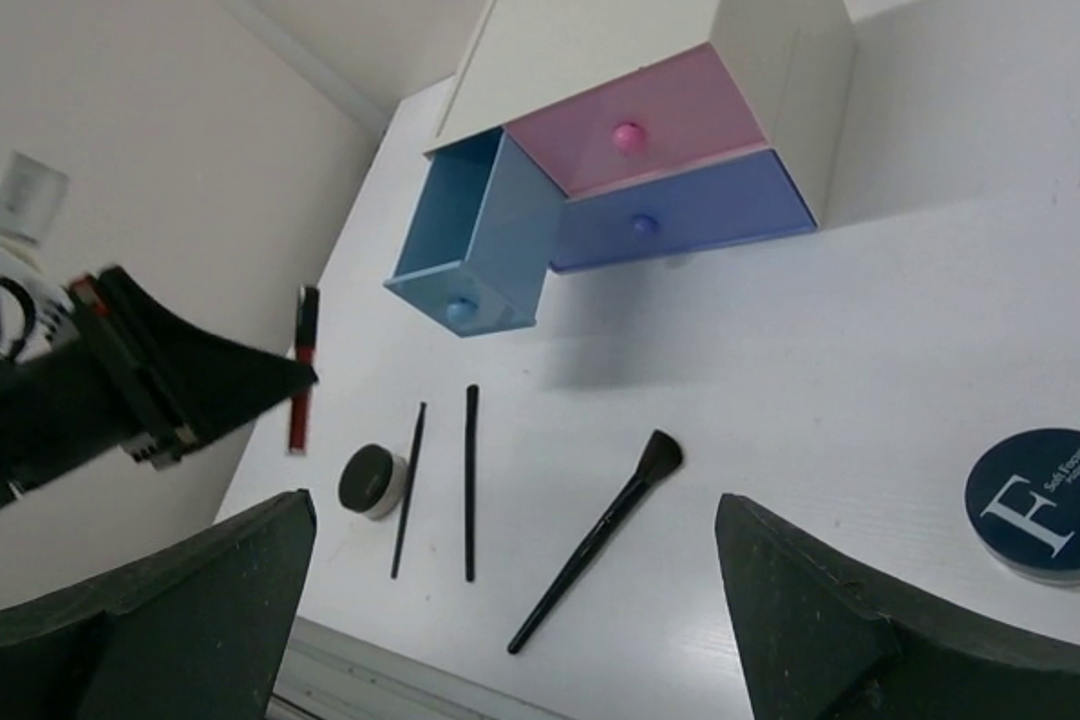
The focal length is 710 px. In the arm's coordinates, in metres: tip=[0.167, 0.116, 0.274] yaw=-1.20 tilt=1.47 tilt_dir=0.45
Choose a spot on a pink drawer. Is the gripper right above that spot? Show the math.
Pink drawer: pixel (677, 116)
Going straight down, the gripper lands at: (894, 707)
Error right in the image: about -0.006 m
Error up in the image: about 0.299 m
Image right, in the arm's axes = (cos(yaw), sin(yaw)) = (cos(-1.20), sin(-1.20)) = (0.362, -0.932)
Image up, in the arm's axes = (-sin(yaw), cos(yaw)) = (0.932, 0.362)
Move = error right * image right + error up * image up = -0.006 * (0.362, -0.932) + 0.299 * (0.932, 0.362) = (0.276, 0.114) m
Target = tip + move = (0.167, 0.116) + (0.276, 0.114) = (0.443, 0.230) m
Length of the move = sqrt(0.276^2 + 0.114^2) = 0.299 m
Lined up (within 0.02 m)? 0.299 >= 0.02, so no
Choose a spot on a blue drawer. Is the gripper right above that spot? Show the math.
Blue drawer: pixel (483, 227)
Going straight down, the gripper lands at: (894, 707)
Error right in the image: about -0.128 m
Error up in the image: about 0.269 m
Image right, in the arm's axes = (cos(yaw), sin(yaw)) = (cos(-1.20), sin(-1.20)) = (0.362, -0.932)
Image up, in the arm's axes = (-sin(yaw), cos(yaw)) = (0.932, 0.362)
Move = error right * image right + error up * image up = -0.128 * (0.362, -0.932) + 0.269 * (0.932, 0.362) = (0.204, 0.217) m
Target = tip + move = (0.167, 0.116) + (0.204, 0.217) = (0.371, 0.333) m
Length of the move = sqrt(0.204^2 + 0.217^2) = 0.298 m
Lined up (within 0.02 m)? 0.298 >= 0.02, so no
